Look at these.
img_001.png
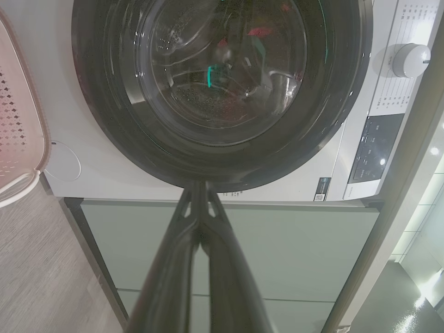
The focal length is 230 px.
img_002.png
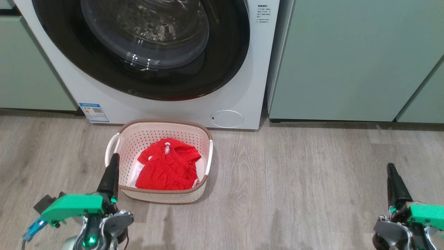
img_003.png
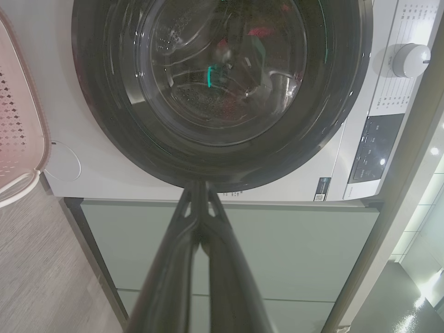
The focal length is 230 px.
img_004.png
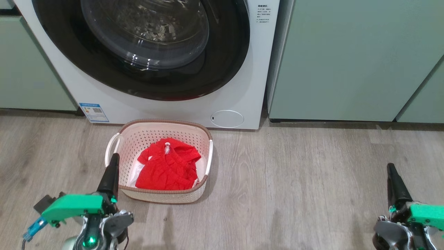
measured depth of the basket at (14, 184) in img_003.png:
381 millimetres
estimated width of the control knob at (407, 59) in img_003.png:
59 millimetres
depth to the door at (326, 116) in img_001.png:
408 millimetres
